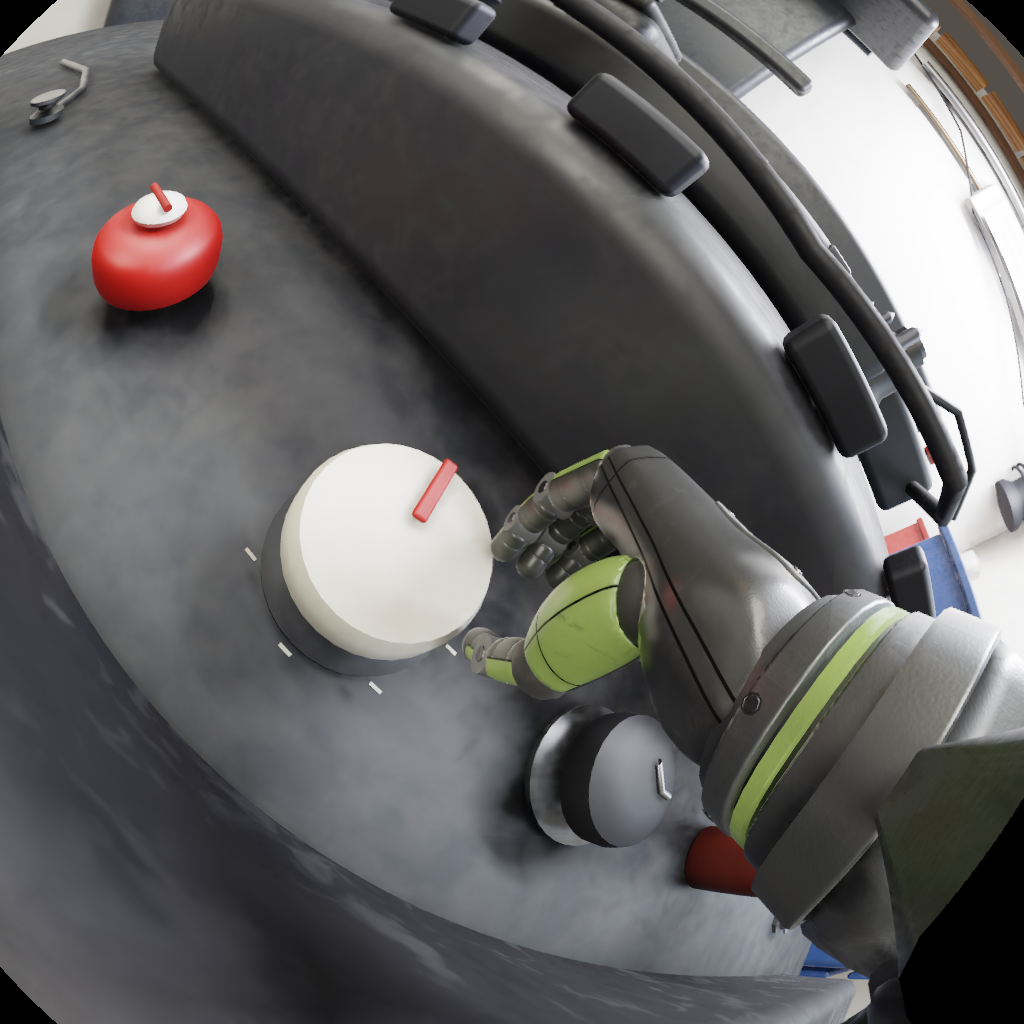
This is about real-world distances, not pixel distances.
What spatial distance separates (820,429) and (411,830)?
35.3 cm

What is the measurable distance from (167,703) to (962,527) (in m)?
3.69

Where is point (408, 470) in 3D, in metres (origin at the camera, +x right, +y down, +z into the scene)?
(-0.050, -0.020, 0.193)

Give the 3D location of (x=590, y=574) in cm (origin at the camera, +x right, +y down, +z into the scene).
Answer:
(2.0, 1.6, 10.3)

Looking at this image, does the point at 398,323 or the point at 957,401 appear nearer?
the point at 398,323

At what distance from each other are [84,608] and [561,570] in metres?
0.26

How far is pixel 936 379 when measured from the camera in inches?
55.57

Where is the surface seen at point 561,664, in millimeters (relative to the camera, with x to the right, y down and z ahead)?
(13, 42, 107)

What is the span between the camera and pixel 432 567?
0.18 m

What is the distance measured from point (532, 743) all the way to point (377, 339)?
329 mm

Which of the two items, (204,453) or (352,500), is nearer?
(352,500)

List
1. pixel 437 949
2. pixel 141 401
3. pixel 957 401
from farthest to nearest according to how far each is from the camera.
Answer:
pixel 957 401
pixel 141 401
pixel 437 949

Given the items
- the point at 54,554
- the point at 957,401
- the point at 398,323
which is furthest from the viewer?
the point at 957,401

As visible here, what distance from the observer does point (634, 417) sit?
0.847 feet

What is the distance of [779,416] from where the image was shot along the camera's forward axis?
0.684 ft

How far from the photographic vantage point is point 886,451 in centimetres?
68.1

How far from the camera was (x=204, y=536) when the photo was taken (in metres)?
0.18

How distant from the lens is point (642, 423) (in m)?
0.26

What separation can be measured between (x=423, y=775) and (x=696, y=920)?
0.40m

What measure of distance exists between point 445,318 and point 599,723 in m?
0.31

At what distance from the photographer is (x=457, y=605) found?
18.4cm

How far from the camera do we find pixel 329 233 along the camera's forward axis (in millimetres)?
292

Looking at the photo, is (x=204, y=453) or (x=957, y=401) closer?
(x=204, y=453)
